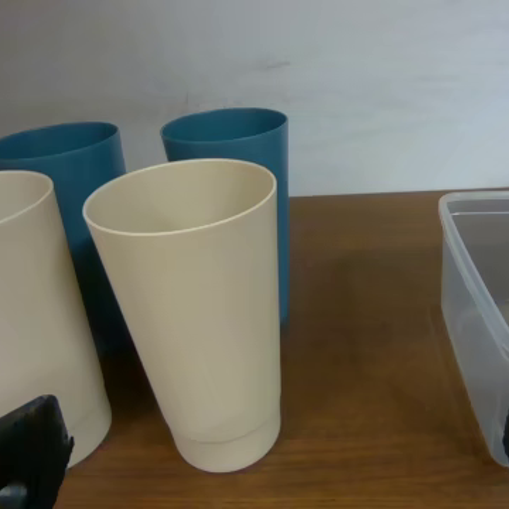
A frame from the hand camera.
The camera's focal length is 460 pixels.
Q1. Sideways move to line up with the blue cup at pixel [74, 156], please. Report lengths in inches. Tell me briefly.
A1. 5.3 in to the left, roughly.

Q2. Where does the blue cup at pixel [74, 156] lie vertically with respect to the gripper's line of approach, according to the wrist camera? Report lengths in inches. Answer in a sentence.
A2. That's 0.1 in up, gripper frame.

